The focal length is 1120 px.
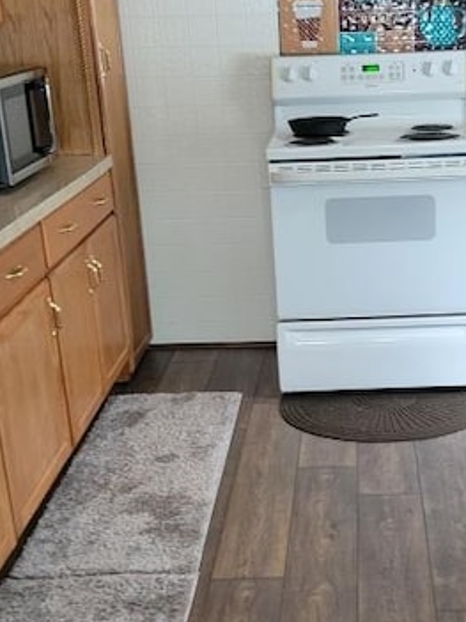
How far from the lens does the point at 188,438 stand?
382cm

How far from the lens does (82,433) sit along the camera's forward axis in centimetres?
366

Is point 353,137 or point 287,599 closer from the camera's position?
point 287,599

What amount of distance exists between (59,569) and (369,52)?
241 cm

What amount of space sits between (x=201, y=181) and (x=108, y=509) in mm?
1696

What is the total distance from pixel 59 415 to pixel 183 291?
1.42 meters

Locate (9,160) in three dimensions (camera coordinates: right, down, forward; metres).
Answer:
(-0.66, -0.44, 3.48)

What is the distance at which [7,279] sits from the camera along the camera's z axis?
3.02 meters

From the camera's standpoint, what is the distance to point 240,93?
4497 mm

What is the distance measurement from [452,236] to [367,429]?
0.76 m

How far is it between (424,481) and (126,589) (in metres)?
1.03

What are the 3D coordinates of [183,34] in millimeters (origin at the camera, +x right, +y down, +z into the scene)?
(-182, -1060, 4472)

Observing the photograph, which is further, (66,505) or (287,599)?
(66,505)

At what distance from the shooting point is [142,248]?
15.3ft

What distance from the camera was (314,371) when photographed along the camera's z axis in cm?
409

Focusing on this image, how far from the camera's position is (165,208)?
4649mm

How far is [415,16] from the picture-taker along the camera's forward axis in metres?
4.36

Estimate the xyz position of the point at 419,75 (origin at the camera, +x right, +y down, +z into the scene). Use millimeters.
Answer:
(725, -912, 4379)

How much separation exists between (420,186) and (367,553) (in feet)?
4.82

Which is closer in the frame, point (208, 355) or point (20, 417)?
point (20, 417)

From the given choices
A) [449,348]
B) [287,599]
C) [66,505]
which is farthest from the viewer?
[449,348]

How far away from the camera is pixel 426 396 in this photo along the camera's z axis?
13.4 ft

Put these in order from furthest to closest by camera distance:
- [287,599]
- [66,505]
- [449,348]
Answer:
[449,348] > [66,505] > [287,599]
